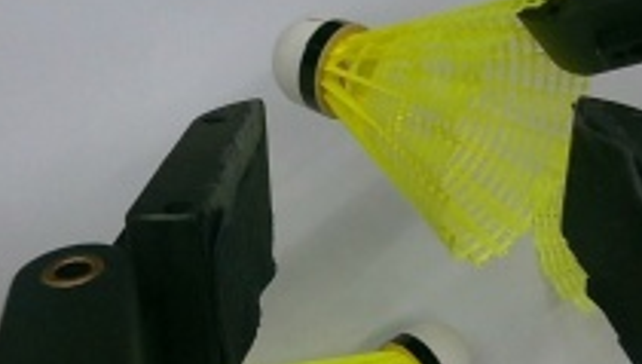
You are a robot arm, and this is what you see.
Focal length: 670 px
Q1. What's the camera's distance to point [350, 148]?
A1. Approximately 26.5 cm.

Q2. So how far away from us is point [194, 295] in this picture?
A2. Approximately 8.1 cm.

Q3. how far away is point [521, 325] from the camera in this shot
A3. Approximately 24.0 cm.

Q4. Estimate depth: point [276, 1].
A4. Approximately 29.1 cm.

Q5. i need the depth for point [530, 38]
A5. Approximately 15.2 cm.

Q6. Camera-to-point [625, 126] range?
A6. Approximately 9.5 cm.

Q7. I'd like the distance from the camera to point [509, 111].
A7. Approximately 16.0 cm.

